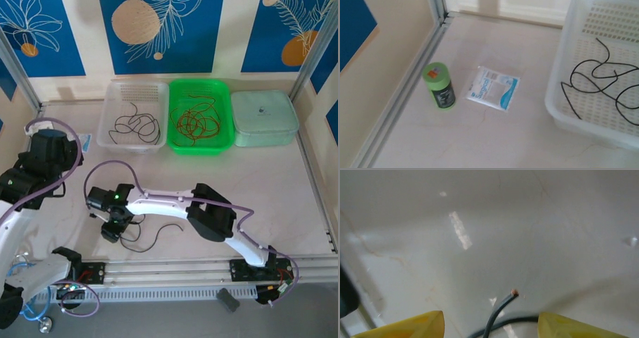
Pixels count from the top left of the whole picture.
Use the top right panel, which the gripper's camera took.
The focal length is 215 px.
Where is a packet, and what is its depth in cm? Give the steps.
Position in the image: (492, 88)
Edge pixels: (472, 81), (512, 95)
Size in the image = sqrt((512 - 472)**2 + (95 - 81)**2) = 42 px
Actual size ~ 9.8 cm
Depth = focal length * actual size / size in the image = 215 * 9.8 / 42 = 50.2 cm
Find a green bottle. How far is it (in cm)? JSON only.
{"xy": [439, 85], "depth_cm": 39.8}
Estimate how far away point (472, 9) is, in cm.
64.6
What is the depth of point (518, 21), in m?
0.618
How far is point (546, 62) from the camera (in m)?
0.525
